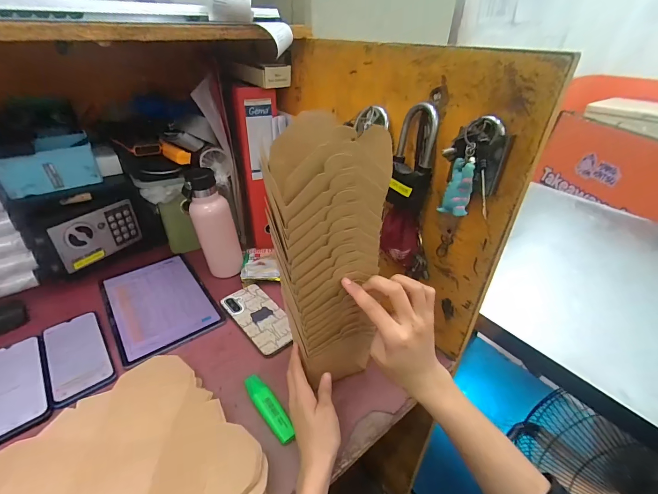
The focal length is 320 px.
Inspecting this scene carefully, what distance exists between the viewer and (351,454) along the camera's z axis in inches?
15.78

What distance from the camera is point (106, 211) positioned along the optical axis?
634mm

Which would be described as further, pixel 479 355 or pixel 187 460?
pixel 479 355

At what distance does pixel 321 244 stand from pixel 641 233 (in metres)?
0.940

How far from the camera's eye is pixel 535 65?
1.008ft

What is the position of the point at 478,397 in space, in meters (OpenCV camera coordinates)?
(0.543, 0.547, 1.173)

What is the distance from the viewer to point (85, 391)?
46.1 centimetres

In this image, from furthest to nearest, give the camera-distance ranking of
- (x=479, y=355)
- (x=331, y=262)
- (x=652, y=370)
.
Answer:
(x=479, y=355)
(x=652, y=370)
(x=331, y=262)

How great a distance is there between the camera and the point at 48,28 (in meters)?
0.351

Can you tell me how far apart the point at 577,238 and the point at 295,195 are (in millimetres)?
1036

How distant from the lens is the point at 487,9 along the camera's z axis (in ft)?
4.657

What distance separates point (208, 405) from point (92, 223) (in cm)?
43.3

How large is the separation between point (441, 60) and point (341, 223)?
9.48 inches

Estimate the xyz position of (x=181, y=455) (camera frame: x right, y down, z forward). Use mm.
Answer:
(-169, 238, 369)

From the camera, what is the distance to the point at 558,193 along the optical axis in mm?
991

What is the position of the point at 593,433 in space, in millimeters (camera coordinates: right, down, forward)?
(547, 386, 668)

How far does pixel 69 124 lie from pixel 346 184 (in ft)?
2.172

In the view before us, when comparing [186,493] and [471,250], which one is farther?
[471,250]

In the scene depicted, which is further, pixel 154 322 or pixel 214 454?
pixel 154 322

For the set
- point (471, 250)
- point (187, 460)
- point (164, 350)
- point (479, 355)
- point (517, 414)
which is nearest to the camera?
point (187, 460)

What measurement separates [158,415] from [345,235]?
0.334m

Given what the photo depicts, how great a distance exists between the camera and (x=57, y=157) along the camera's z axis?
590 mm

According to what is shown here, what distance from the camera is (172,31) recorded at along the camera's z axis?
41.6cm
